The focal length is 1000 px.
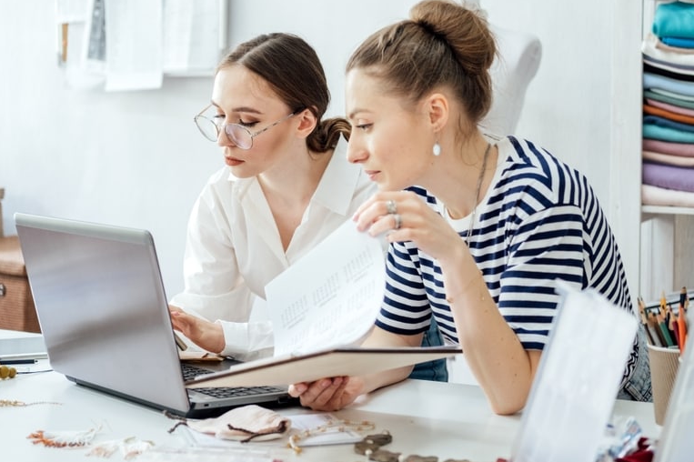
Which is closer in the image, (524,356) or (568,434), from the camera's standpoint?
(568,434)

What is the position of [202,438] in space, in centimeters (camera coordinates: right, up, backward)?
(-17, -24, -117)

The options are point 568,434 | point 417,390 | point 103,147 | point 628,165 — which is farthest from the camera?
point 103,147

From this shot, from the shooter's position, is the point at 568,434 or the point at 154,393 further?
the point at 154,393

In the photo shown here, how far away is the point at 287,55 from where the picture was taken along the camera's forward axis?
6.39 ft

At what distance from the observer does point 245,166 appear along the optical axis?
188cm

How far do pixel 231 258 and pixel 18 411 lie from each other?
0.75 metres

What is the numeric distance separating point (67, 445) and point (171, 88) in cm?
200

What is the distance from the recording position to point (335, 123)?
6.69ft

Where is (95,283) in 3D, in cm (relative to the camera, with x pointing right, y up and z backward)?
(-32, -7, -128)

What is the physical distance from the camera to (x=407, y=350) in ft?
3.78

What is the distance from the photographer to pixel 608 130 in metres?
2.40

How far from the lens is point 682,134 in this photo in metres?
1.89

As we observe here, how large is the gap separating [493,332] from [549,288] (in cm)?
13

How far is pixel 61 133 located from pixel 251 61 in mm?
1595

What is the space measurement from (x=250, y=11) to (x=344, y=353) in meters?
1.95

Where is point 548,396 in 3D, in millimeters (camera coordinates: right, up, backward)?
(182, -149, -899)

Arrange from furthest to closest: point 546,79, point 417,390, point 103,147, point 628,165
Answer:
point 103,147 → point 546,79 → point 628,165 → point 417,390

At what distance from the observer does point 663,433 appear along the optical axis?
85cm

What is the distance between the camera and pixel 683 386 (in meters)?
0.83

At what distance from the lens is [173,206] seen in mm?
3095

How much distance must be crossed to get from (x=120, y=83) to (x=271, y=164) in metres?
1.35

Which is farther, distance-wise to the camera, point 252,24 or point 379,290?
point 252,24
